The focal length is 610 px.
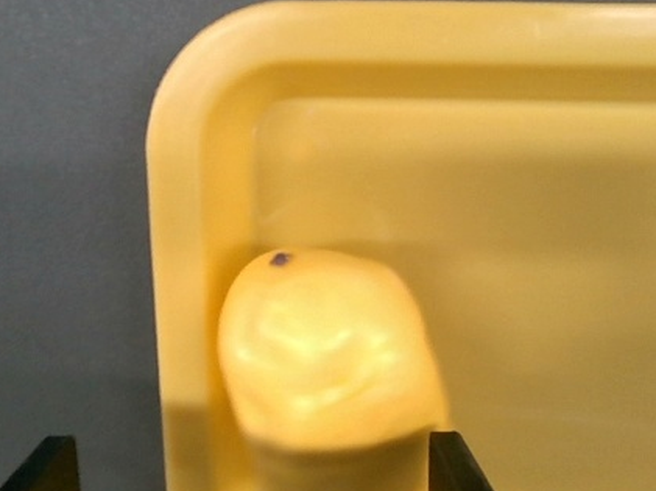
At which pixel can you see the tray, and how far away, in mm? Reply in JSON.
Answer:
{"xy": [195, 176], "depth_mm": 154}

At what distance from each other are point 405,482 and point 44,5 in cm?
16.7

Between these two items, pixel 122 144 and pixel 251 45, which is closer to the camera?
pixel 251 45

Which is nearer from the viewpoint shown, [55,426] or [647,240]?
[647,240]

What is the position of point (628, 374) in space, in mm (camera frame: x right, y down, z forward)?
(93, 40, 191)

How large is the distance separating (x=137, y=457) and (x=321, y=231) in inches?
4.11

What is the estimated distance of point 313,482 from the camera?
0.156 m

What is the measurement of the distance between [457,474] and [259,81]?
0.346 feet

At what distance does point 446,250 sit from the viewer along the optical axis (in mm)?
181

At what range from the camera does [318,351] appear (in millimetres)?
147

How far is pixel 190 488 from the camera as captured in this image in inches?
7.03

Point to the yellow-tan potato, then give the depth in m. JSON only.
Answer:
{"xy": [328, 348], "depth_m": 0.147}

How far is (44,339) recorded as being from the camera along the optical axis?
195mm

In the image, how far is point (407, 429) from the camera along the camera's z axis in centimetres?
15.3

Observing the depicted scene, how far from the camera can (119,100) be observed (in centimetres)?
17.6

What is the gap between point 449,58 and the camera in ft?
0.489

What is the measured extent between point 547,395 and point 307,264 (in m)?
0.093

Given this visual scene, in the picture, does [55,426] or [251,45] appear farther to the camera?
[55,426]

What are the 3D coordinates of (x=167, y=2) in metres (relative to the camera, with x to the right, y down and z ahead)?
(-0.046, -0.069, 0.169)
